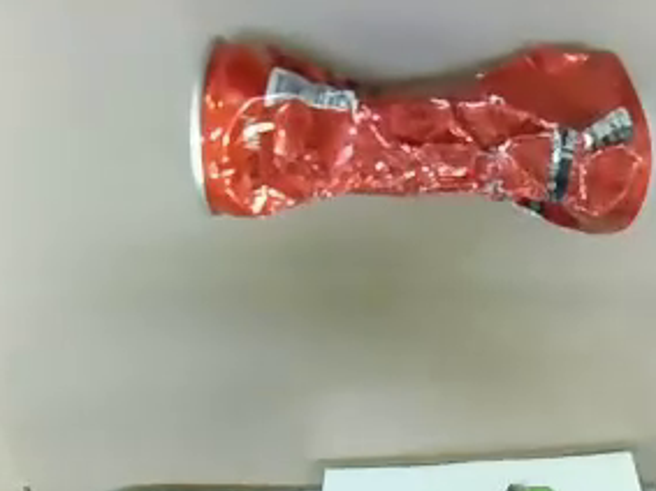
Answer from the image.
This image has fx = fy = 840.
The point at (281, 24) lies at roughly 10 inches from the camera.
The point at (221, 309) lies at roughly 11 inches from the camera.
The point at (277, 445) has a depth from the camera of 12 inches.
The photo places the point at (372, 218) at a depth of 11 inches.
